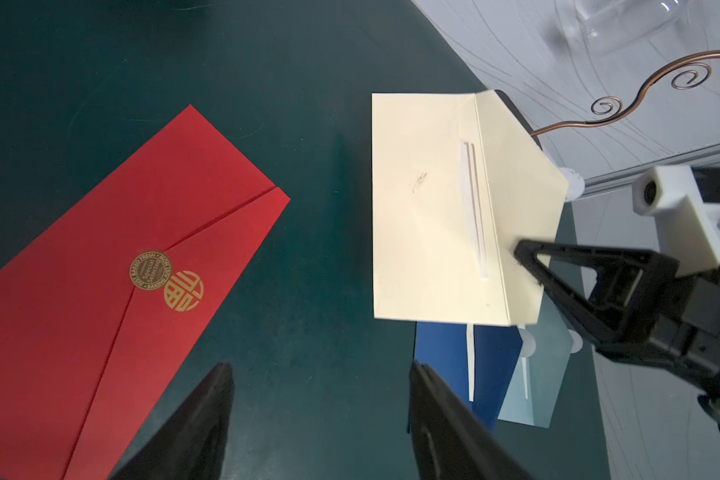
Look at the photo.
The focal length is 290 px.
Prompt: Could you work out how far sideways the hand must move to line up with the cream envelope at (416,201)?
A) right: 8.2 cm B) left: 8.2 cm
Response: A

Prompt: How far forward of the tool tip is the cream envelope at (416,201), along the tool axis?
A) 17.0 cm B) 31.3 cm
Response: A

